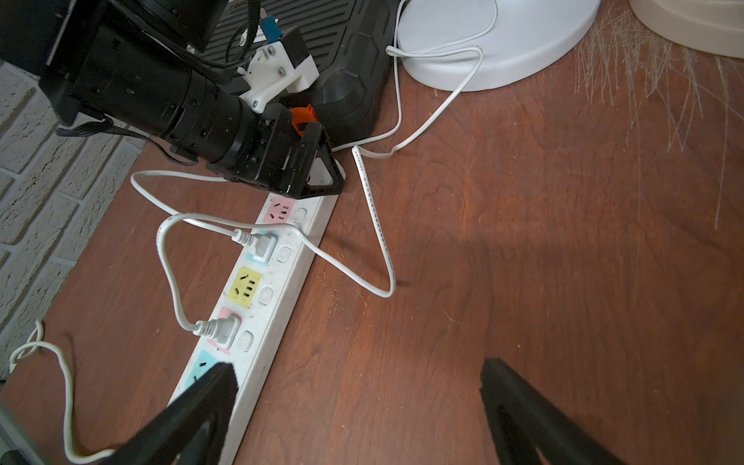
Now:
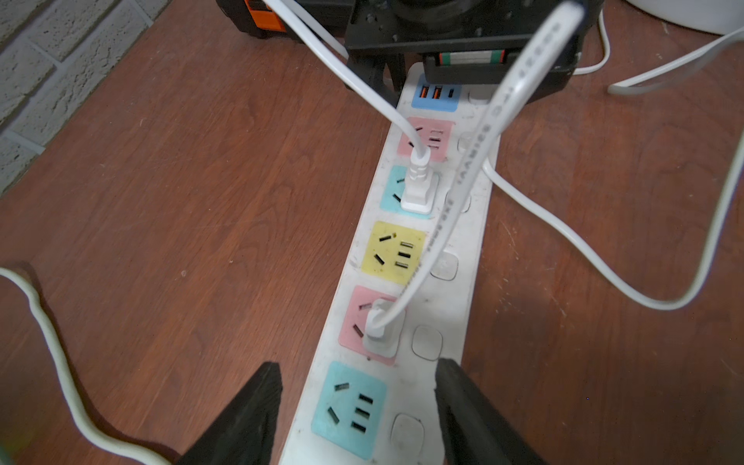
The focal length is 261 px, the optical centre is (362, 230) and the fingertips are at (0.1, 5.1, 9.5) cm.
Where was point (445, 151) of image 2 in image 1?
[286, 219]
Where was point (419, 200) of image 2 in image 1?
[260, 254]
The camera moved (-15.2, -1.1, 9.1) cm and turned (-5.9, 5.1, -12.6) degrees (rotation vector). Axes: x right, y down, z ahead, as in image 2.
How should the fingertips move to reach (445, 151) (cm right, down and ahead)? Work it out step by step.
Same point in image 1: (286, 219)
Lens distortion: small
Without the rotation = (286, 219) rotated by (5.9, -5.1, 12.6) degrees = (267, 172)
Parallax in x = 267 − 445 = -178 px
Pixels from centre = 267 − 362 = -95 px
Depth = (focal length × move right − pixels from centre × move ahead) / parallax = (261 × (-15.2) − (-95) × 9.1) / (-178) = (-3967.2 − (-864.5)) / (-178) = -3102.7 / (-178) = 17.4 cm
Right of the camera ≈ 5.6 cm
Down from the camera ≈ -4.9 cm
Offset = (right, down, depth) − fingertips = (5.6, -4.9, 17.4) − (0.1, 5.1, 9.5) = (5.5, -10.0, 7.9) cm
If I closed now, would that point be between the fingertips? no
